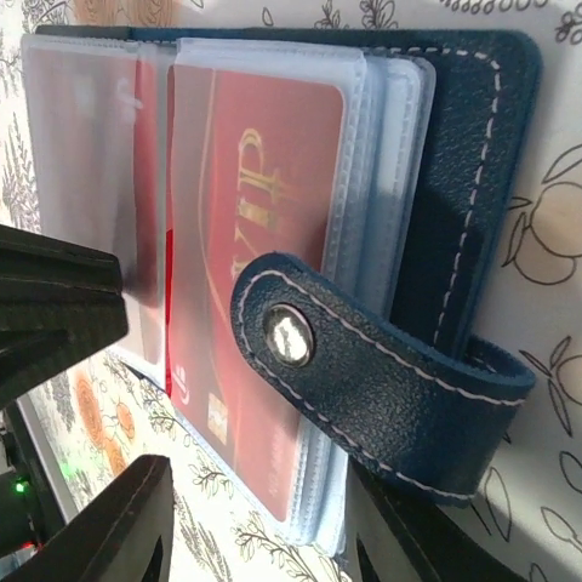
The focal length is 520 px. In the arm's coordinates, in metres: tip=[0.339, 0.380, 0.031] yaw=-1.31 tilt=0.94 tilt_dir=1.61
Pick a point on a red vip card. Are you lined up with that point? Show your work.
Red vip card: pixel (258, 124)
Spot straight below the gripper: (298, 466)
Error right in the picture ≈ -0.008 m
Error up in the picture ≈ 0.062 m
Picture right, in the arm's axes = (cos(yaw), sin(yaw)) = (cos(-1.31), sin(-1.31)) = (0.258, -0.966)
Picture up, in the arm's axes = (-sin(yaw), cos(yaw)) = (0.966, 0.258)
Move = error right * picture right + error up * picture up = -0.008 * (0.258, -0.966) + 0.062 * (0.966, 0.258) = (0.058, 0.024) m
New position = tip + move = (0.339, 0.380) + (0.058, 0.024) = (0.397, 0.404) m
Distance to move = sqrt(0.058^2 + 0.024^2) = 0.063 m
Lined up (within 0.02 m)? 0.063 >= 0.02, so no
